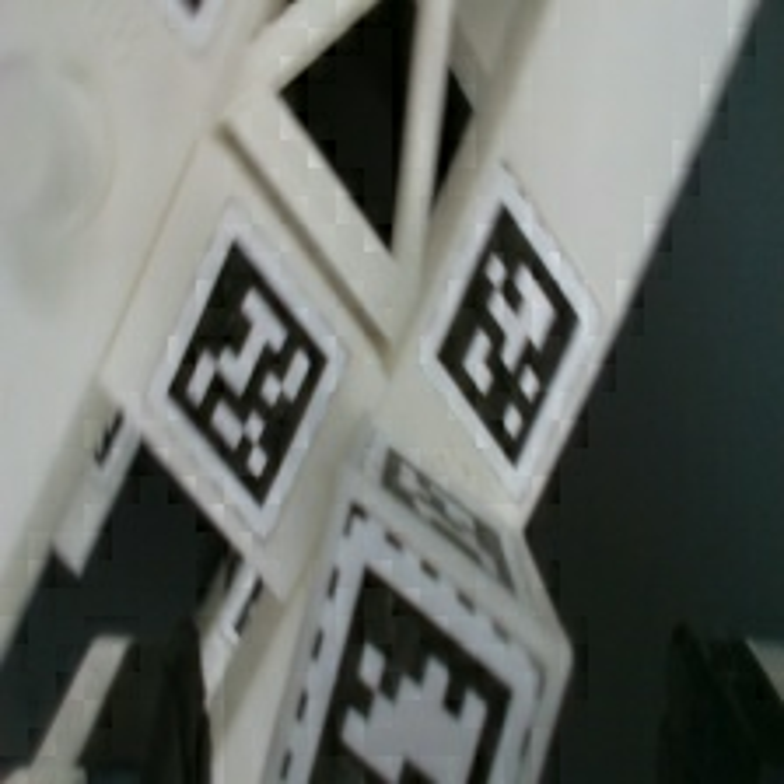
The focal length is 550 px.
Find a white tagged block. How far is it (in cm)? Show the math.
Pixel: (421, 656)
Opposite edges: (308, 607), (565, 673)
Size in pixels = √((565 - 308)² + (673 - 607)²) = 265 px
Actual size ≈ 3.3 cm
Depth = focal length · actual size / size in pixels = 550 · 3.3 / 265 = 6.8 cm
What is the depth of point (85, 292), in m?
0.09
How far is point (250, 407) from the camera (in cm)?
10.0
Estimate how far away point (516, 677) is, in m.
0.07
